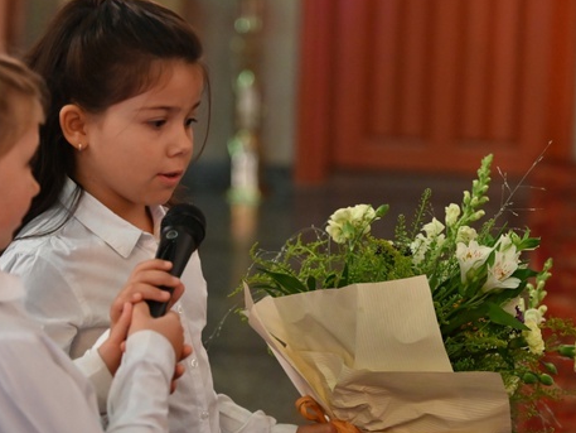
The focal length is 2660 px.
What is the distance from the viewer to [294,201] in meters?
13.2

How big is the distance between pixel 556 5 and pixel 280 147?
167 centimetres

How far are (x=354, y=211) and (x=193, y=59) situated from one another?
0.28 meters

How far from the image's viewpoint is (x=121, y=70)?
3284 millimetres

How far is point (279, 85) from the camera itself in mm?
14240

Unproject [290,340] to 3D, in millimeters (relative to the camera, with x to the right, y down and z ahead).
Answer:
(3, 155, 3343)

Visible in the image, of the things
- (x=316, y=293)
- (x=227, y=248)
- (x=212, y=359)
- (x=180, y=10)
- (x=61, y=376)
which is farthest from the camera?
(x=180, y=10)

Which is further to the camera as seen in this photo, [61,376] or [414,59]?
[414,59]

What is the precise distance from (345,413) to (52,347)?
2.59ft

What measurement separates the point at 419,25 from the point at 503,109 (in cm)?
64

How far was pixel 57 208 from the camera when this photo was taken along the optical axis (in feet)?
11.2

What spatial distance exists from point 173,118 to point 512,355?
0.52 m

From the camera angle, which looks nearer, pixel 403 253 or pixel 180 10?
pixel 403 253

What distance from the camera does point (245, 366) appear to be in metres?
8.64

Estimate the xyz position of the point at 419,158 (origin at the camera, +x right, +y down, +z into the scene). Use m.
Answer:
(0.71, -0.31, 14.44)

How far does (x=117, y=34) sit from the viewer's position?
3.32 metres

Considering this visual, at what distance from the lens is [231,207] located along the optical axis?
509 inches

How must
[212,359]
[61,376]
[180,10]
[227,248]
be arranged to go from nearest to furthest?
[61,376] → [212,359] → [227,248] → [180,10]

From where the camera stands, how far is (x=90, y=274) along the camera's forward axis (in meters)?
3.32

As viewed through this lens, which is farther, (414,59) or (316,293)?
(414,59)

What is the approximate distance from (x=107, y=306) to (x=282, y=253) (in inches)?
11.8

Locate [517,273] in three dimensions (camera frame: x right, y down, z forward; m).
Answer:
(0.29, 0.07, 3.32)

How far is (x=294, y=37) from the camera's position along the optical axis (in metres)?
14.1
